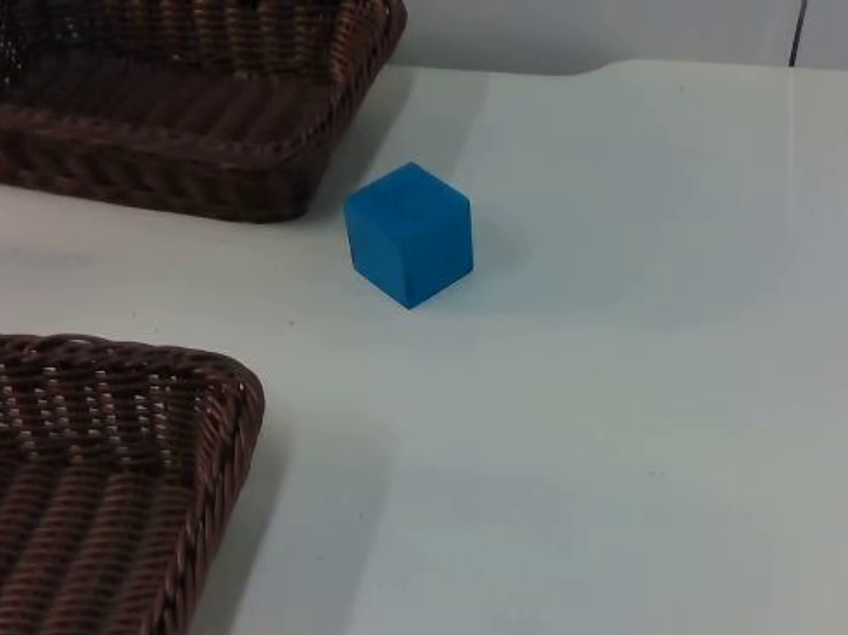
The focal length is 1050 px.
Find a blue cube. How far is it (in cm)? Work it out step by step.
Position in the image: (411, 233)
Endpoints: (380, 176), (441, 289)
Size in pixels = sqrt((441 - 380)^2 + (289 - 176)^2) = 128 px
Physical size: about 6.7 cm
Depth = focal length * physical size / size in pixels = 1050 * 6.7 / 128 = 55.0 cm
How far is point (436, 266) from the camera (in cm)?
56.7
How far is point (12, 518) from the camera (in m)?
0.471
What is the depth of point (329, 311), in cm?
57.3
